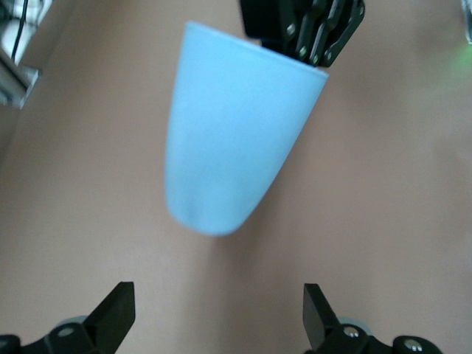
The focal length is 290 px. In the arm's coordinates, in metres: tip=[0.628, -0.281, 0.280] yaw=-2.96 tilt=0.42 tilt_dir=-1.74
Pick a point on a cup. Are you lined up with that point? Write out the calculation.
Cup: at (232, 141)
Spot straight below the gripper: (205, 278)
Gap right in the image ≈ 0.008 m
Gap up in the image ≈ 0.090 m
Image right, in the arm's axes = (cos(yaw), sin(yaw)) = (cos(-2.96), sin(-2.96)) = (-0.984, -0.181)
Image up, in the arm's axes = (-sin(yaw), cos(yaw)) = (0.181, -0.984)
Move = gap right × image right + gap up × image up = 0.008 × (-0.984, -0.181) + 0.090 × (0.181, -0.984) = (0.008, -0.090) m
New position = tip + move = (0.628, -0.281) + (0.008, -0.090) = (0.636, -0.371) m
Length of the move = √(0.008² + (-0.090)²) = 0.090 m
Lined up (within 0.02 m)? 0.090 ≥ 0.02, so no
